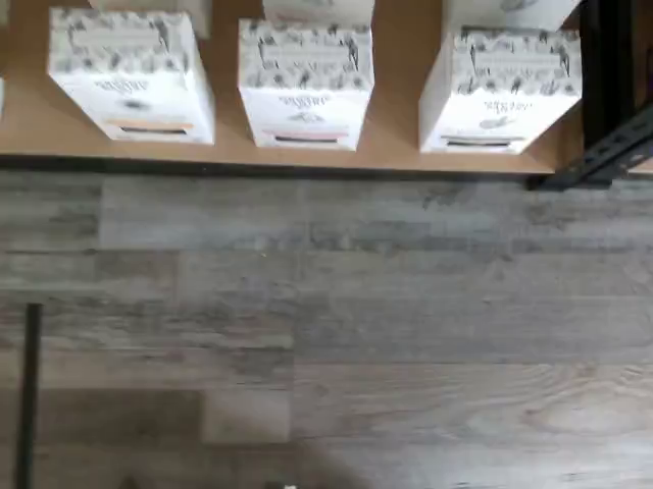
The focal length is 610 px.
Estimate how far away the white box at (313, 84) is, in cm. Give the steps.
Real size ≈ 12.0 cm
Opposite edges: (239, 82), (372, 87)
Size in the image = √((372 - 239)² + (87 - 82)²) = 133 px
Distance from the camera = focal length · real size / size in the image = 610 · 12.0 / 133 = 55.0 cm
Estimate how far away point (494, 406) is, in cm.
76.9
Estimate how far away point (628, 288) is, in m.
0.80
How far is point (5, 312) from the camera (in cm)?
76.2
